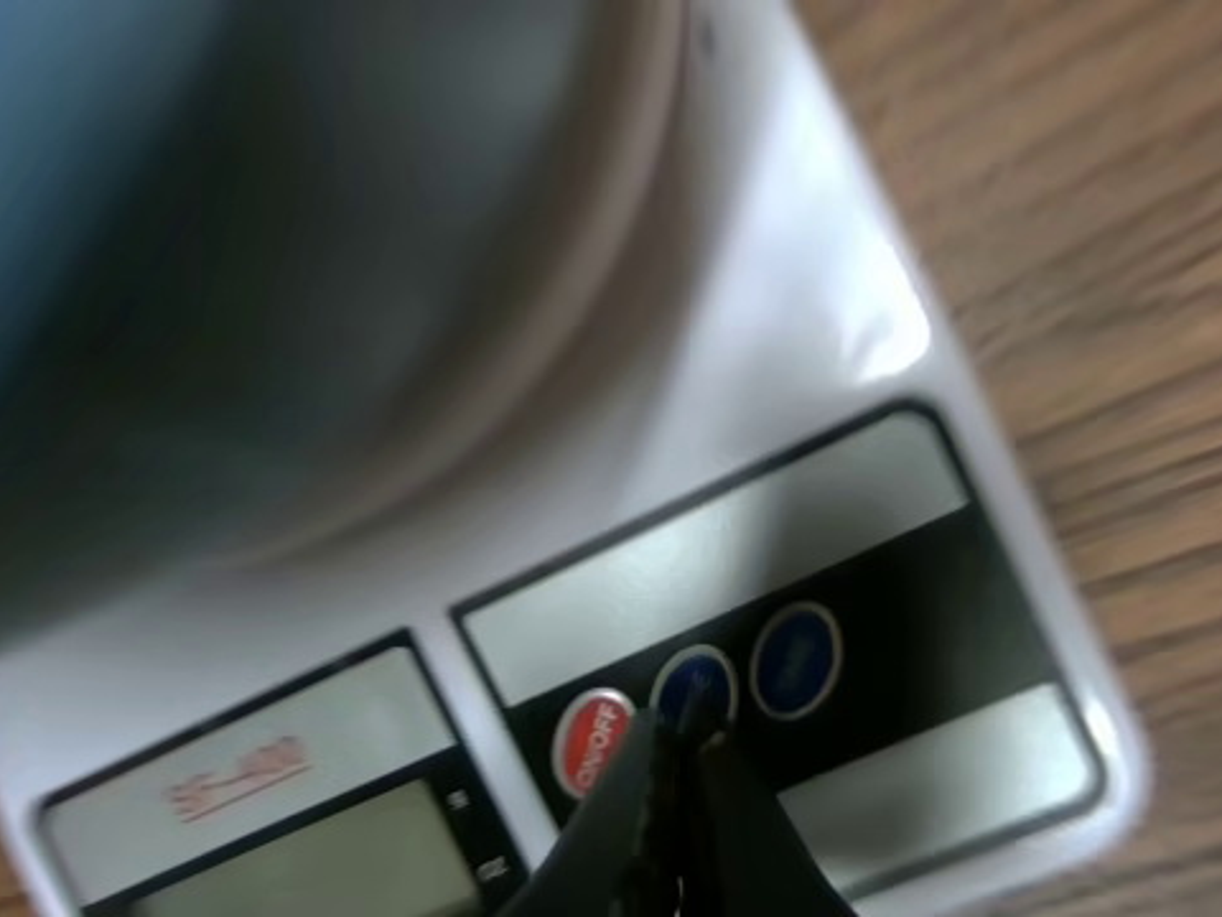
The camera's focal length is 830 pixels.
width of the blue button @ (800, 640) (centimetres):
1.1
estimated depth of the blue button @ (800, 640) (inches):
4.1
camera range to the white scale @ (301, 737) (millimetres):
114
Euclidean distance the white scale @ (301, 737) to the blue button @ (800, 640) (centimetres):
7.0
